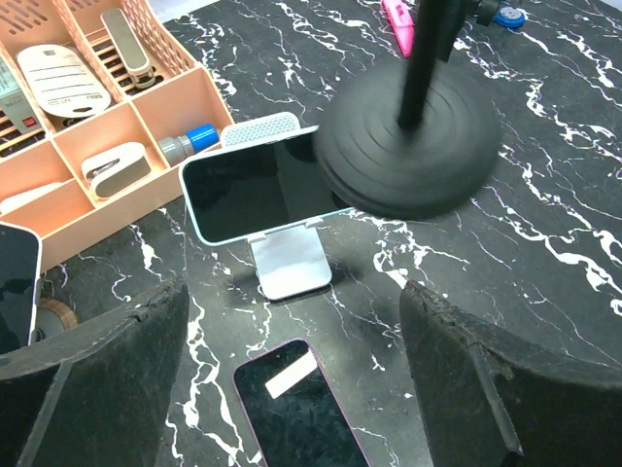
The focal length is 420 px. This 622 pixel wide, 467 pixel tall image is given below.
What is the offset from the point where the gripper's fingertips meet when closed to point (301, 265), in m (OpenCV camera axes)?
(-0.002, 0.011, 0.250)

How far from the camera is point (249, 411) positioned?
0.337 m

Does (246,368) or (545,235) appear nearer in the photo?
(246,368)

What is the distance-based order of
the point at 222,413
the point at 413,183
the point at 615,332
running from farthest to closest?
the point at 615,332 → the point at 222,413 → the point at 413,183

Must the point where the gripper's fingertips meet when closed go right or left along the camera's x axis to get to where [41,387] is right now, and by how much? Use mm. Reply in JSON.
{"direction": "left", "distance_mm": 35}

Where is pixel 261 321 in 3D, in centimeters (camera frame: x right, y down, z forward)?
(-4.5, 8.0, 37.9)

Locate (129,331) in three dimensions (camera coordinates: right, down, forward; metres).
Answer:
(-0.042, 0.023, 0.096)

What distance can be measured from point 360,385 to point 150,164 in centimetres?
29.7

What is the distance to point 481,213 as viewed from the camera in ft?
1.425

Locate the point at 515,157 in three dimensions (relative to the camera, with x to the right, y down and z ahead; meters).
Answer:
(0.227, -0.085, 0.473)

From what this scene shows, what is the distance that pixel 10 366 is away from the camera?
0.070 m

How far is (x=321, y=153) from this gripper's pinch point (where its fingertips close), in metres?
0.118

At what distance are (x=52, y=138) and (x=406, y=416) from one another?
0.397m

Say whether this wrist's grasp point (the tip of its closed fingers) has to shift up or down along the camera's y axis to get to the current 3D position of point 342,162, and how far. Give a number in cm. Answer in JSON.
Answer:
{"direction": "up", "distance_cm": 5.9}

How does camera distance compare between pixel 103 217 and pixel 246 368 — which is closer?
pixel 246 368

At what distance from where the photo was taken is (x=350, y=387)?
349 mm

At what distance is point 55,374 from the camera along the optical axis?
6.7cm

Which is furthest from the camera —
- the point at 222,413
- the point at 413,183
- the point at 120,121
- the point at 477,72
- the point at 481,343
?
the point at 477,72

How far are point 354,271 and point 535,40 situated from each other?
17.10 inches

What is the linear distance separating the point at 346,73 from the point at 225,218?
307 mm

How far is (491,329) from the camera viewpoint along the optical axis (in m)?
0.098

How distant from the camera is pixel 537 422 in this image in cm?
6.4

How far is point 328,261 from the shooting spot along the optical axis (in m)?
0.410

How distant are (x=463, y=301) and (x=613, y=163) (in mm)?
249

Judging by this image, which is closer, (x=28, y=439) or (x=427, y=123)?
(x=28, y=439)

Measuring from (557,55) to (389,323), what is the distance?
1.457 ft

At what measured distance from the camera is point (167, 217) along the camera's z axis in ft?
1.443
